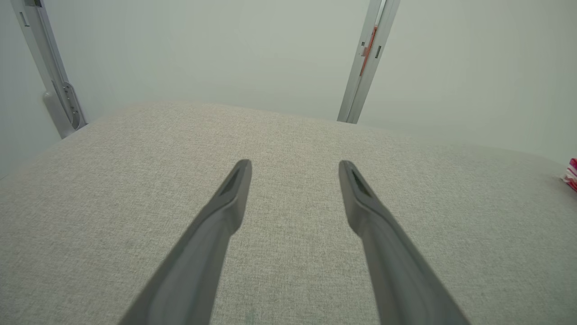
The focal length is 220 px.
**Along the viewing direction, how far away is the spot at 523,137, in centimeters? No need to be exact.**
about 78 cm

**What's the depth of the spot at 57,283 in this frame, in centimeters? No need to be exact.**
about 16 cm

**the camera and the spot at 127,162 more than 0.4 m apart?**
nope

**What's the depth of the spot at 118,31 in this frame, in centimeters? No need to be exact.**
about 66 cm

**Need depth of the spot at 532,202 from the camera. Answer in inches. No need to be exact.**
about 12 in

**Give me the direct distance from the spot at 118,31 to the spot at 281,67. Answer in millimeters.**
about 521 mm

